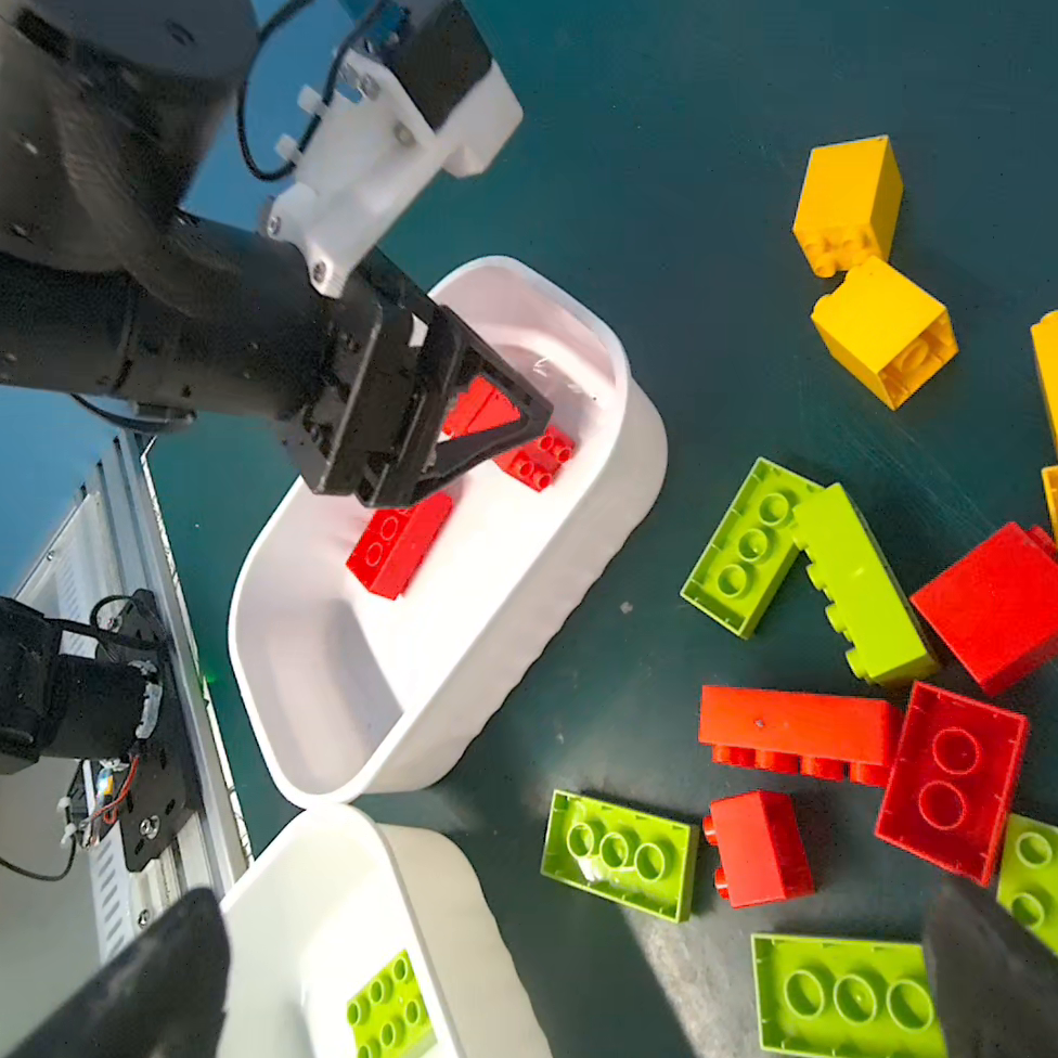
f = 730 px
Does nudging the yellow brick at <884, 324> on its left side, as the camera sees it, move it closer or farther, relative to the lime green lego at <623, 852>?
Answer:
farther
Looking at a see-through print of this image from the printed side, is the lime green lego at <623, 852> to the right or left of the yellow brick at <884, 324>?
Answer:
left
